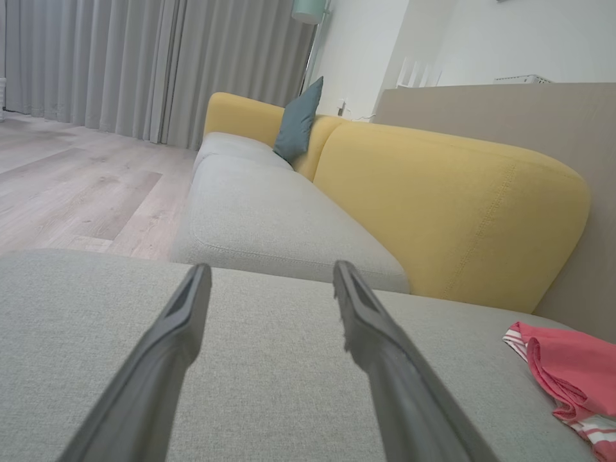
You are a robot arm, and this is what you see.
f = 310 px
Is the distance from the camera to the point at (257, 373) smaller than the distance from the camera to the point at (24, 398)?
Nope
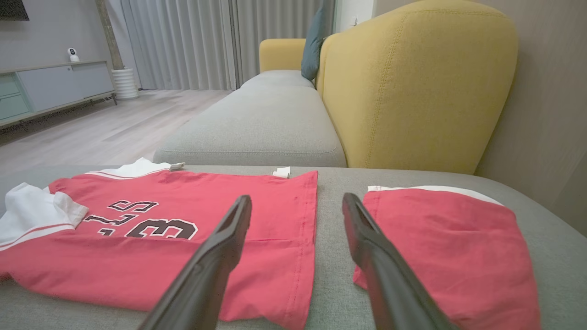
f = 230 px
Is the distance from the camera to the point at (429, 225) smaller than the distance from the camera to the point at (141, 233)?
Yep
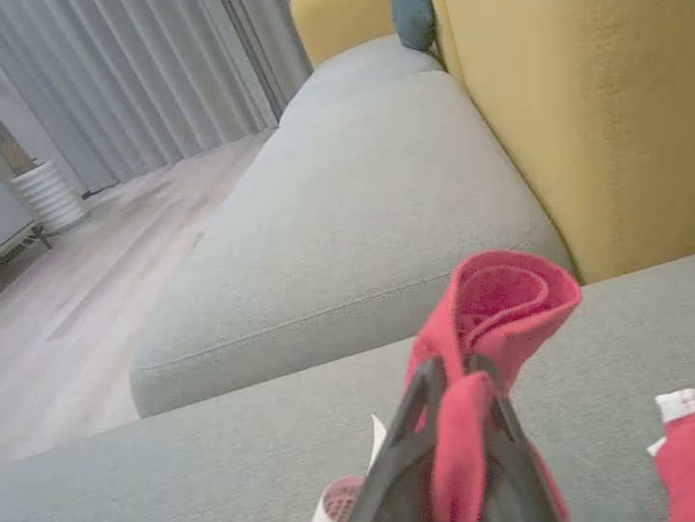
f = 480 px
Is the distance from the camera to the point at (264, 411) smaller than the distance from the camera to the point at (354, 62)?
Yep
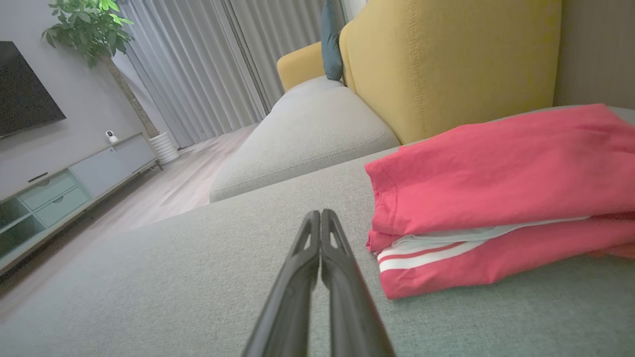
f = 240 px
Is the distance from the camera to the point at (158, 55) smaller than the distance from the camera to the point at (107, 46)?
Nope
